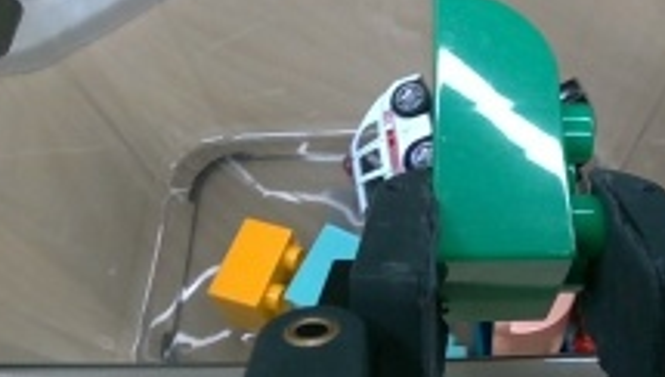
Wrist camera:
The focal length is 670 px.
**Question:** More than 0.18m between the camera and the green toy brick seen at (x=499, y=140)? Yes or no?
**Answer:** No

**Question:** is the camera less than 0.4m away from the orange brick seen at (x=252, y=267)
Yes or no?
**Answer:** Yes

**Question:** How long would a straight line from the green toy brick seen at (x=499, y=140) to the small white toy car seen at (x=397, y=137) be? Roughly is fine.
**Answer:** Around 0.16m

**Question:** Is the camera more than 0.32m away from the surface at (x=54, y=97)? Yes or no?
**Answer:** No

**Question:** More than 0.18m between the camera and the small white toy car seen at (x=397, y=137)? Yes or no?
**Answer:** Yes

**Question:** I need to know which is nearer the camera, the surface at (x=601, y=248) or the surface at (x=289, y=242).
**Answer:** The surface at (x=601, y=248)

**Question:** I want the one farther from the camera, the surface at (x=41, y=81) or the surface at (x=199, y=251).
**Answer:** The surface at (x=199, y=251)

**Question:** At what distance from the camera does the surface at (x=41, y=66) appear? Roughly is fine.
**Answer:** Around 0.24m

